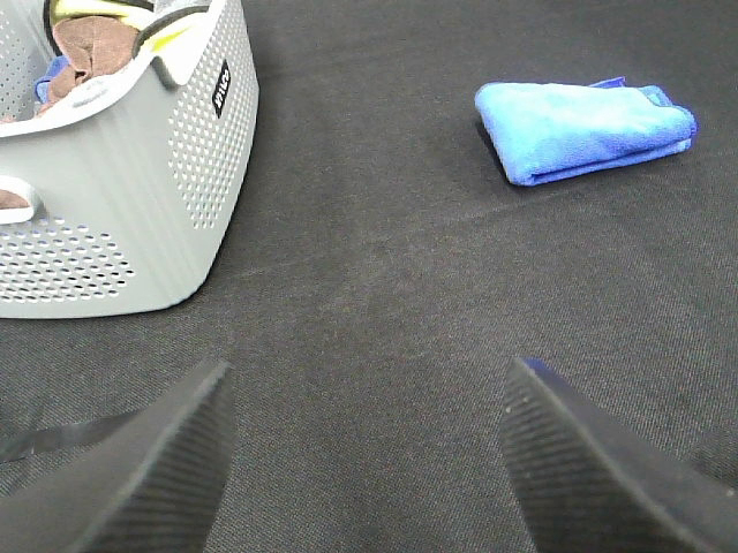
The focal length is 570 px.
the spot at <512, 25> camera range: 71 centimetres.
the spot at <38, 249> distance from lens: 39 centimetres.
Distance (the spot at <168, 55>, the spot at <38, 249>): 24 centimetres.
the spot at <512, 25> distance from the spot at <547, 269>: 39 centimetres.
